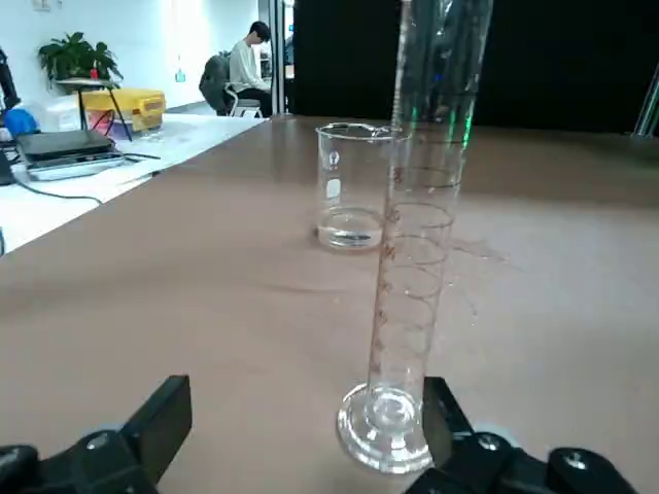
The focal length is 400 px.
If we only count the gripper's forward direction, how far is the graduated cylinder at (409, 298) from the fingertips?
2.3 centimetres

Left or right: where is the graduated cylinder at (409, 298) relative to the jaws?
right

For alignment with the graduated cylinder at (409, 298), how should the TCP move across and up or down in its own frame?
right by 4.2 centimetres, up by 2.8 centimetres

